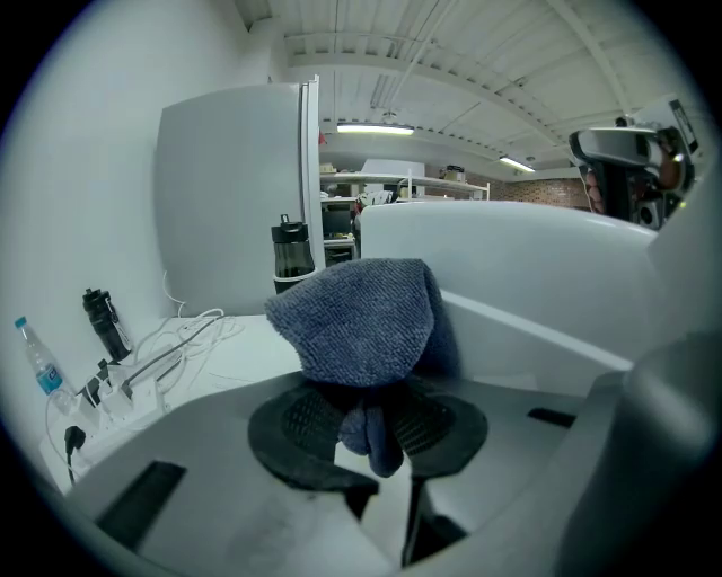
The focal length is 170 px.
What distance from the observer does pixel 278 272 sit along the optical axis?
0.31m

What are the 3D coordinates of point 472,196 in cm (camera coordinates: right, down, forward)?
(262.4, -206.1, 343.1)

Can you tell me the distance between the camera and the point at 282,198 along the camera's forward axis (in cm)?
44.5

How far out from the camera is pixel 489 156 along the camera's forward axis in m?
2.92

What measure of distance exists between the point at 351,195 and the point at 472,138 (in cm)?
289.8

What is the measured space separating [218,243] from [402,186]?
3.52 meters

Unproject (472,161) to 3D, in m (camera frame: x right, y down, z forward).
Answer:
(2.596, -2.871, 3.131)

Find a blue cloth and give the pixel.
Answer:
[355, 321]

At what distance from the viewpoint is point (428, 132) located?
2.63 metres

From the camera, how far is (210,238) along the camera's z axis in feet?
1.33

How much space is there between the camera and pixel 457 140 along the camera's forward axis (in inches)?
107.59

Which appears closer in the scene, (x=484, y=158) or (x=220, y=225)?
(x=220, y=225)

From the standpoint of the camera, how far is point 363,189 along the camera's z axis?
3.16m

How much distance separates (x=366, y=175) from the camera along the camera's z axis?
272.3 cm

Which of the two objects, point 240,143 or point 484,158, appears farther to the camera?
point 484,158

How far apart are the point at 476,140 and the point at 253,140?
4417 millimetres

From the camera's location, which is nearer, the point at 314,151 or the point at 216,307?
the point at 314,151

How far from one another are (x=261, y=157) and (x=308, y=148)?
141 mm
